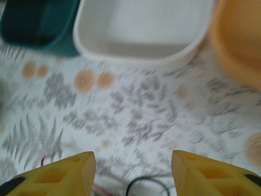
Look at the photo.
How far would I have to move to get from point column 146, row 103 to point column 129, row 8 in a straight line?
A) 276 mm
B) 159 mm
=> B
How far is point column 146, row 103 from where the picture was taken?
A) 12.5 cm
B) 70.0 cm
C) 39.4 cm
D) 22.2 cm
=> D
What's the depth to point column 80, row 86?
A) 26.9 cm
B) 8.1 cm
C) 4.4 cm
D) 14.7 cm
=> A
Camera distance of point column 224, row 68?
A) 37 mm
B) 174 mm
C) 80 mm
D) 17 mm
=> B
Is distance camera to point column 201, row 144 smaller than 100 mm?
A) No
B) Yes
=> A
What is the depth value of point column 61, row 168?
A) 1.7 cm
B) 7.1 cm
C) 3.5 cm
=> B
